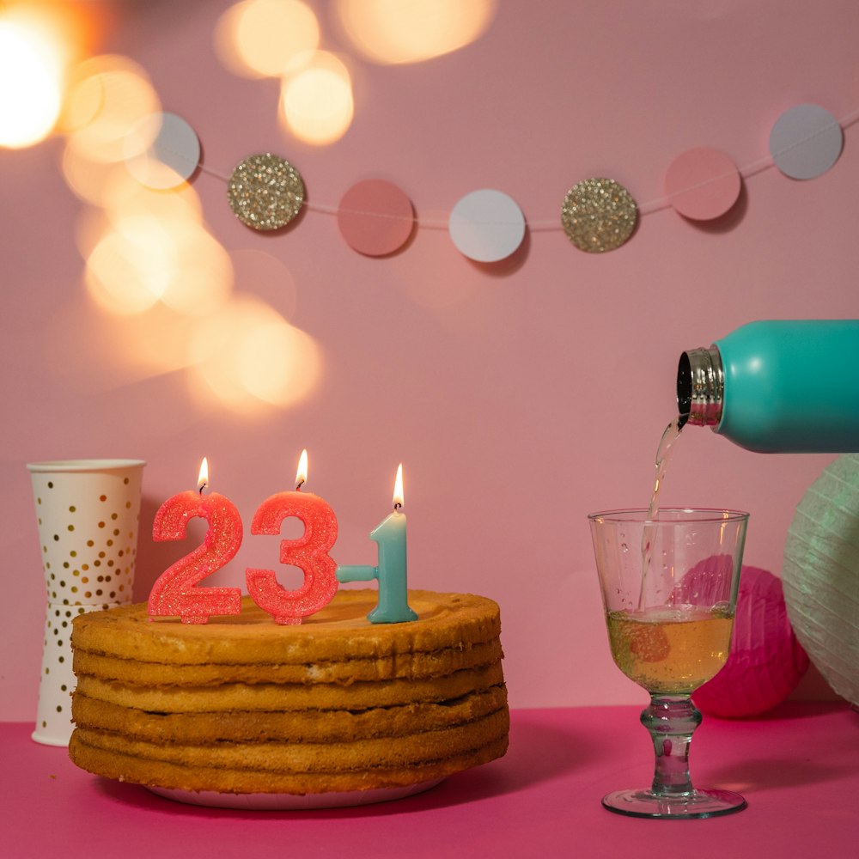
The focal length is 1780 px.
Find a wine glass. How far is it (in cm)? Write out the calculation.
Pixel: (670, 636)
Endpoints: (667, 509), (673, 816)
Apparent size = sqrt((673 - 667)^2 + (816 - 509)^2) = 307 px
Actual size: about 14.9 cm
Depth = focal length * actual size / apparent size = 1780 * 14.9 / 307 = 86.4 cm
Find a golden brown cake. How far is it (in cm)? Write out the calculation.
Pixel: (289, 698)
Endpoints: (72, 705), (505, 691)
Apparent size = sqrt((505 - 72)^2 + (705 - 691)^2) = 433 px
Actual size: about 21.0 cm
Depth = focal length * actual size / apparent size = 1780 * 21.0 / 433 = 86.3 cm
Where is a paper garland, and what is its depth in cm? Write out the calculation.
Pixel: (497, 212)
Endpoints: (142, 181), (837, 155)
Apparent size = sqrt((837 - 142)^2 + (181 - 155)^2) = 695 px
Actual size: about 43.0 cm
Depth = focal length * actual size / apparent size = 1780 * 43.0 / 695 = 110.1 cm
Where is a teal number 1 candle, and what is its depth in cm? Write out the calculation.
Pixel: (386, 565)
Endpoints: (383, 622), (400, 464)
Apparent size = sqrt((400 - 383)^2 + (622 - 464)^2) = 159 px
Actual size: about 8.1 cm
Depth = focal length * actual size / apparent size = 1780 * 8.1 / 159 = 90.7 cm
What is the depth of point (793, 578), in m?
0.994
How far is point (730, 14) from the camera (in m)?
1.107
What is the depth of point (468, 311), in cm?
110.7
